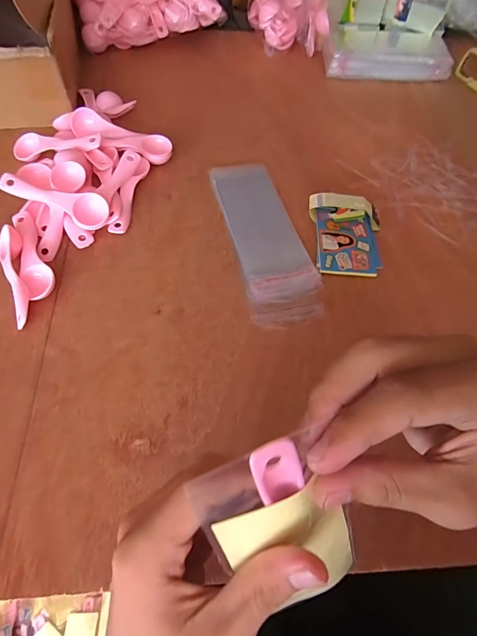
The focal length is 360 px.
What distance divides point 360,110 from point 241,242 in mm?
325

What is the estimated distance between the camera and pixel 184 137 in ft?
1.62

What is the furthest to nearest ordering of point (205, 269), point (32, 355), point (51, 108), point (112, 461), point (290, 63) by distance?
point (290, 63)
point (51, 108)
point (205, 269)
point (32, 355)
point (112, 461)

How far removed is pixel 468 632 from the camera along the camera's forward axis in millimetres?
417

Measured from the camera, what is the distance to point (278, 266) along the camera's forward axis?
0.38 m

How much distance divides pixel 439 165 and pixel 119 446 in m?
0.51

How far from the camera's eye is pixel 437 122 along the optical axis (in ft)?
1.72

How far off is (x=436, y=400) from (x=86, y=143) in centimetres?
44.5

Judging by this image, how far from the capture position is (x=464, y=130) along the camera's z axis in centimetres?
51.8

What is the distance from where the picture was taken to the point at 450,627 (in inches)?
16.74

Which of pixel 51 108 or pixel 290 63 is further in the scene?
pixel 290 63

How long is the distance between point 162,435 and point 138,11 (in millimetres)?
619

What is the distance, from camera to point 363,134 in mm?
507

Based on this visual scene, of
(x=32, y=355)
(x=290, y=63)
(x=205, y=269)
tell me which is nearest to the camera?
(x=32, y=355)

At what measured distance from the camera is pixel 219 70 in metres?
0.57

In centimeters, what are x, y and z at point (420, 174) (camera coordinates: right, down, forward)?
(23.6, -18.5, 46.6)

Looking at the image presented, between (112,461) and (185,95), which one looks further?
(185,95)

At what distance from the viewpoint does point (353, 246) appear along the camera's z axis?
392 mm

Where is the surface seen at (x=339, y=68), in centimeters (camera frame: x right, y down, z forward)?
(15.8, -39.2, 56.5)

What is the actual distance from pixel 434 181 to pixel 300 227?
0.20 metres

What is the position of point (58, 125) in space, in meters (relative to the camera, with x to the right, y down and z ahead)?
(-0.227, -0.243, 0.454)

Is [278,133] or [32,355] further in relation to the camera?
[278,133]

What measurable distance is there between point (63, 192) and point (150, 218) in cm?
9.0
